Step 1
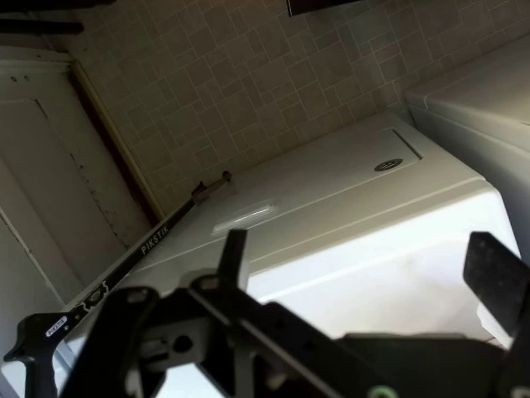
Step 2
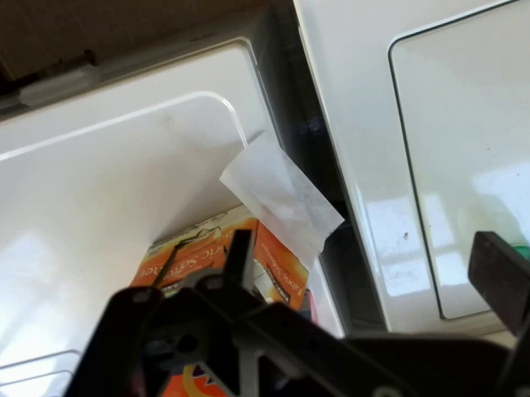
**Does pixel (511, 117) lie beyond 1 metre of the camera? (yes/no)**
No

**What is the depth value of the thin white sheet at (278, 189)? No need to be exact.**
About 0.5 metres

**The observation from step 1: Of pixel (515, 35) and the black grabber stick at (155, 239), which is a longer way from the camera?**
Pixel (515, 35)

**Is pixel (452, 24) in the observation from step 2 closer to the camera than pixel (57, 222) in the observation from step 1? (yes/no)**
Yes

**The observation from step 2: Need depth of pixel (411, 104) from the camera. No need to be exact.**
About 0.5 metres

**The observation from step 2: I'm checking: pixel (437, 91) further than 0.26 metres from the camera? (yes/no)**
Yes

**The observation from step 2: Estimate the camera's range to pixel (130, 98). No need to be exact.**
About 0.5 metres

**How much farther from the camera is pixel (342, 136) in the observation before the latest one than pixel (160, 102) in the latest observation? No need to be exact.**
0.7 metres

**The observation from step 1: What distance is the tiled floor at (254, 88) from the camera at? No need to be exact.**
About 1.4 metres

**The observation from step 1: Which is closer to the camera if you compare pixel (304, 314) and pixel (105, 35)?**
Pixel (304, 314)

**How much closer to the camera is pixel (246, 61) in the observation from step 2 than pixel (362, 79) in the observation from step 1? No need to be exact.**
0.9 metres

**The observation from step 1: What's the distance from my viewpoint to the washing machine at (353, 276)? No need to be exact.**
About 0.5 metres

